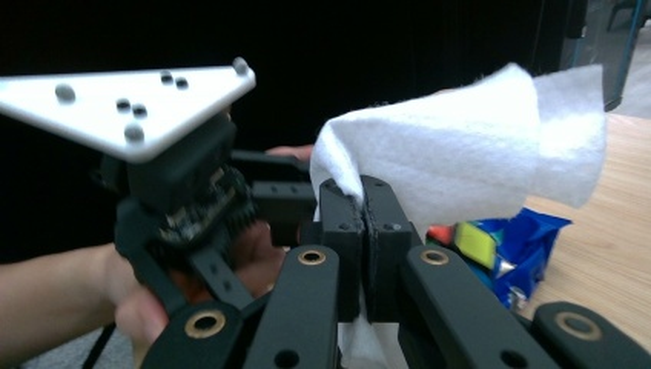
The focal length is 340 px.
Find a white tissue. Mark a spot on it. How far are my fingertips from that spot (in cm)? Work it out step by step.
Where the fingertips would meet: at (351, 203), depth ≈ 11.2 cm
White tissue: at (470, 148), depth ≈ 10.1 cm
Ahead = object depth − fingertip depth = 10.1 − 11.2 = -1.1 cm
Right of the fingertips ≈ 3.6 cm
Down from the fingertips ≈ -1.7 cm
Total distance = √(ahead² + right² + down²) = √((-1.1)² + 3.6² + (-1.7)²) = 4.1 cm
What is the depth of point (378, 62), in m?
1.130
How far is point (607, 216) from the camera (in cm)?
28.6
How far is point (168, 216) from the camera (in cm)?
13.5
